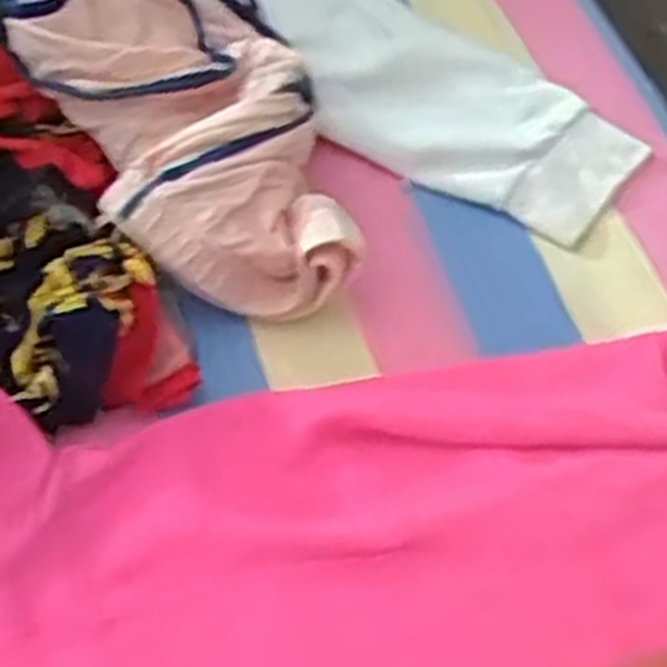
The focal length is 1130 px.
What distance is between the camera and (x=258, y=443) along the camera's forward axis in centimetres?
52.2

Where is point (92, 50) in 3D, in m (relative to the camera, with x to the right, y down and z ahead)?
(-0.121, -0.141, 0.574)

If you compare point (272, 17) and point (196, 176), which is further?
point (272, 17)

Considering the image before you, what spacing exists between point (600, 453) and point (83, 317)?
254 millimetres

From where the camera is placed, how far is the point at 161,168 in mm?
554

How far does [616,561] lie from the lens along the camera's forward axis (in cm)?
52.1

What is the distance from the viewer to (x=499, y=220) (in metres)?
0.64

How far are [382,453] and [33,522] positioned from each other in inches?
6.51

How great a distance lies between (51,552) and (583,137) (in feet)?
1.24

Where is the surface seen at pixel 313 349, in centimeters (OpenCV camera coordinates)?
(-1.1, 0.9, 61.4)

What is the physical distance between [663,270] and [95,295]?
0.998 feet

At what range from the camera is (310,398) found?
0.54 m

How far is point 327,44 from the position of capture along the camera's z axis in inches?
26.57

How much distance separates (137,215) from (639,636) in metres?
0.30

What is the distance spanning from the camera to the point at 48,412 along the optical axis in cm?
52.0

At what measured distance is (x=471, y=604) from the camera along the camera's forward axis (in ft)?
1.65

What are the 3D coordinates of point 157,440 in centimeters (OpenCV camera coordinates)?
(-8.2, 5.0, 51.7)

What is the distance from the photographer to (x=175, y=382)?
1.772 ft

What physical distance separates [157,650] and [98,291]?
0.542 ft
